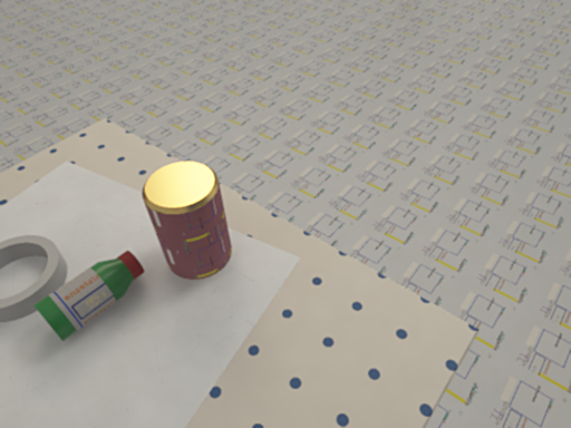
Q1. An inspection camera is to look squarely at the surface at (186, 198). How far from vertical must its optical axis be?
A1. 1°

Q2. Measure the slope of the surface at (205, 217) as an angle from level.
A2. 90°

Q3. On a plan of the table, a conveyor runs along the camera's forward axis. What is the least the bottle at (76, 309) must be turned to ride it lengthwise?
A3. 44°

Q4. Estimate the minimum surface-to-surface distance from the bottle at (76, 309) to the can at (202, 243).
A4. 0.025 m

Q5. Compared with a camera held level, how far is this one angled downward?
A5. 45°

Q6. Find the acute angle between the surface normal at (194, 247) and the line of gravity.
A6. 90°

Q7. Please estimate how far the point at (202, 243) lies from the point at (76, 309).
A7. 0.132 m

